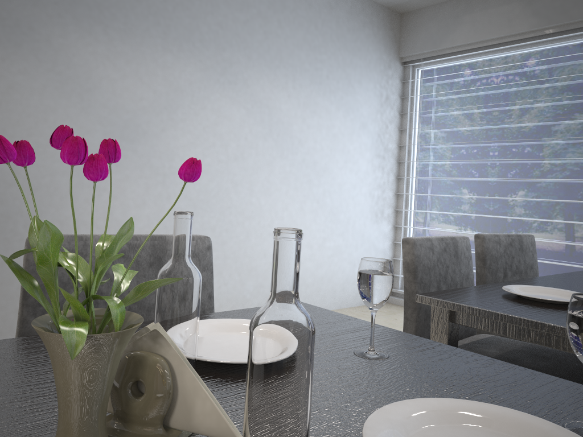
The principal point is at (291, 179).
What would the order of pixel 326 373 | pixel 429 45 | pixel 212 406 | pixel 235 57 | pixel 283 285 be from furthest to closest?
1. pixel 429 45
2. pixel 235 57
3. pixel 326 373
4. pixel 212 406
5. pixel 283 285

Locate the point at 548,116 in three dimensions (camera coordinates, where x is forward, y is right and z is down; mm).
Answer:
(3555, 1815, -442)

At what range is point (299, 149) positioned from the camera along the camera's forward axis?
363cm

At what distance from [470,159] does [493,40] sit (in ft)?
3.00

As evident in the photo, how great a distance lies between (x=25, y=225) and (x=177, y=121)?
99cm

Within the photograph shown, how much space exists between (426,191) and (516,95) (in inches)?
40.8

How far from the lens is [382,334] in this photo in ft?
2.79

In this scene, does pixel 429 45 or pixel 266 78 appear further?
pixel 429 45

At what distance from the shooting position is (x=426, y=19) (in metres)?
4.18

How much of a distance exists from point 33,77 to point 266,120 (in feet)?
4.77

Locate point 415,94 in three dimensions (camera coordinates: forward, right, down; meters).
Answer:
(4.39, 1.08, -0.74)

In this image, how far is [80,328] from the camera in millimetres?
375

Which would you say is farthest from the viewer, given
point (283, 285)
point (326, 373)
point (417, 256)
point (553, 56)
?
point (553, 56)

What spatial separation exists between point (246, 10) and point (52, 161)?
1.57 metres

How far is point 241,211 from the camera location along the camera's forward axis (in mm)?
3298

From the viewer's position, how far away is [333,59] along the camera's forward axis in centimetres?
385

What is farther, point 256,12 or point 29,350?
point 256,12

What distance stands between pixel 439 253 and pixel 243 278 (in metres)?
2.01

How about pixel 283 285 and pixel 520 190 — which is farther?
pixel 520 190

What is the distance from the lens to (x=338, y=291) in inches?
154

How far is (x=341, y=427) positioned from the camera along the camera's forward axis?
50 centimetres

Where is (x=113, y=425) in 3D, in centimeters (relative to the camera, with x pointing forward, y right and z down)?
(45, -16, 22)

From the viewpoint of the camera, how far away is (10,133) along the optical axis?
2.41 m
